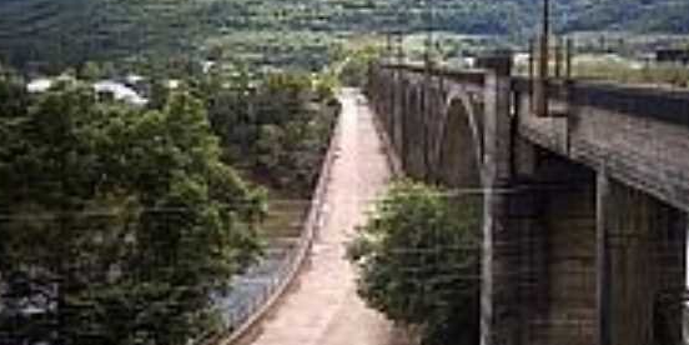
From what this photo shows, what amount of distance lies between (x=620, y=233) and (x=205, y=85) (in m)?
53.2

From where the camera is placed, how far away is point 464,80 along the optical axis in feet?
92.2

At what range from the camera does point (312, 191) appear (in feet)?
214

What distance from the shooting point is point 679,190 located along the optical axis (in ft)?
42.3

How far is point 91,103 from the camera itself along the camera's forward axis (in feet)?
110

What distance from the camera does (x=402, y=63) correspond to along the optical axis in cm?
6397

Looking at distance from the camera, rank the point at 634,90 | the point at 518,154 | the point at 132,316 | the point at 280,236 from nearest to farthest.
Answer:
the point at 634,90 < the point at 518,154 < the point at 132,316 < the point at 280,236

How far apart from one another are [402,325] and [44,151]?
10.1m

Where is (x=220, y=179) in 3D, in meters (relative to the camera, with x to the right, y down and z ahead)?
(-3.52, 0.19, 33.81)

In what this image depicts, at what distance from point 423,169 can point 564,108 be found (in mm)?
27967

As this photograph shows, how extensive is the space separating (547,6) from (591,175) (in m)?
4.48

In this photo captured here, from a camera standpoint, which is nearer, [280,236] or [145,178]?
[145,178]

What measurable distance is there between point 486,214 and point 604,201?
8.13 m

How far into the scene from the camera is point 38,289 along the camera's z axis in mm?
29979

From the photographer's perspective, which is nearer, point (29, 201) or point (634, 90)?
point (634, 90)

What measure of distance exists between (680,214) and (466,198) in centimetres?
1448

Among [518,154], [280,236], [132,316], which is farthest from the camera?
[280,236]

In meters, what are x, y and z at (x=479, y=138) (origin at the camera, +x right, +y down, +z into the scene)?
(2.97, -0.75, 26.21)

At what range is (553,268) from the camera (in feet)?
74.4

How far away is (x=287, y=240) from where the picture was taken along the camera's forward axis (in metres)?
53.4

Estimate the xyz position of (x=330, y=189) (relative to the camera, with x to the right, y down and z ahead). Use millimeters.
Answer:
(-627, 736, 52094)

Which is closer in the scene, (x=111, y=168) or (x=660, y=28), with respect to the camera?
(x=111, y=168)

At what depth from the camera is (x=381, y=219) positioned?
28096mm
